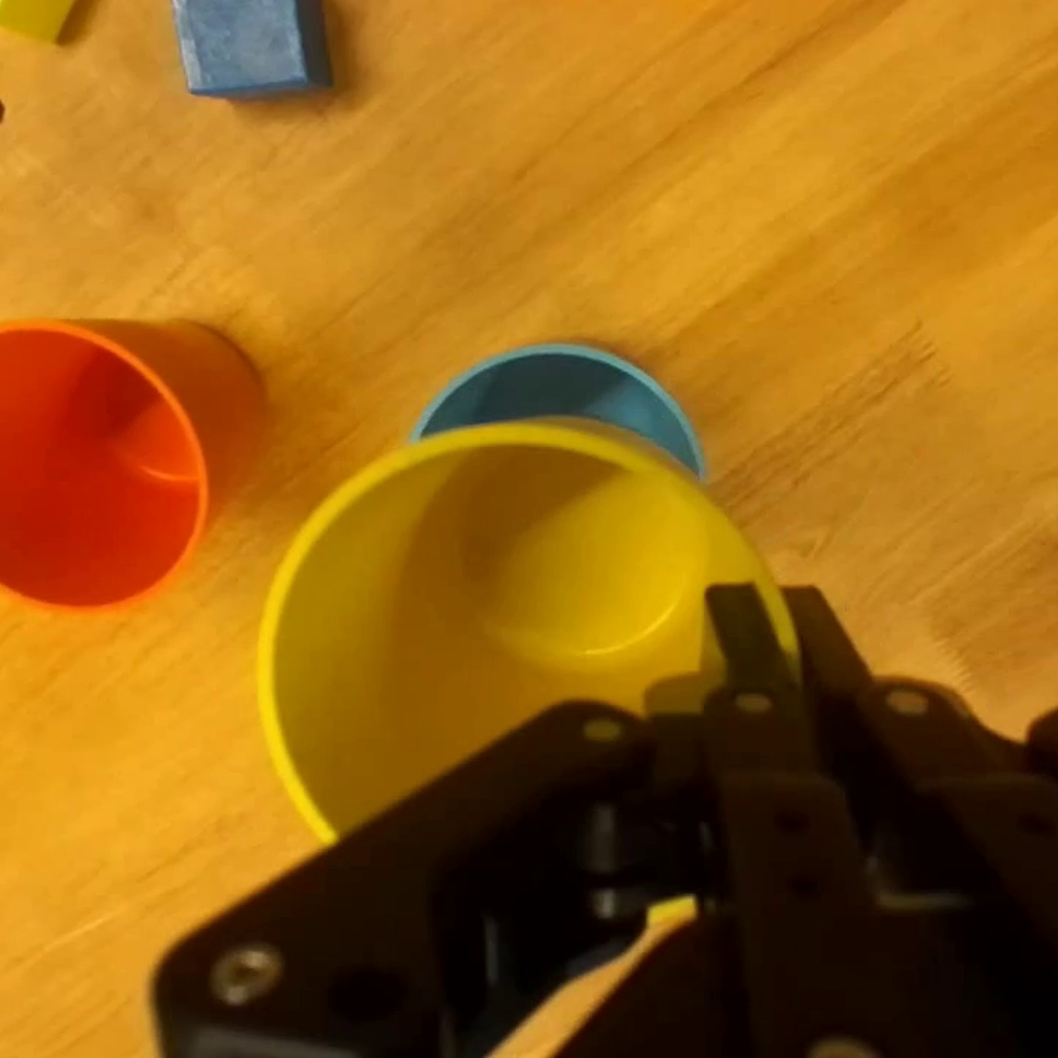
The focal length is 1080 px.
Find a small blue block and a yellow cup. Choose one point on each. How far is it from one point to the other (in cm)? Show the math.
Small blue block: at (272, 53), depth ≈ 29.2 cm
Yellow cup: at (500, 567), depth ≈ 22.9 cm
Difference in the image plane ≈ 15.2 cm
Depth difference = 29.2 − 22.9 = 6.3 cm
Distance = √(difference in the image plane² + depth difference²) = √(15.2² + 6.3²) = 16.5 cm
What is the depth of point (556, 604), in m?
0.23
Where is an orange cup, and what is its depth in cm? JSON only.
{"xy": [88, 416], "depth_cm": 35.0}
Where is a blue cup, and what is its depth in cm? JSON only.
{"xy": [540, 379], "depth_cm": 32.6}
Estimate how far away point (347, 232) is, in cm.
33.5
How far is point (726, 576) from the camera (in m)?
0.20
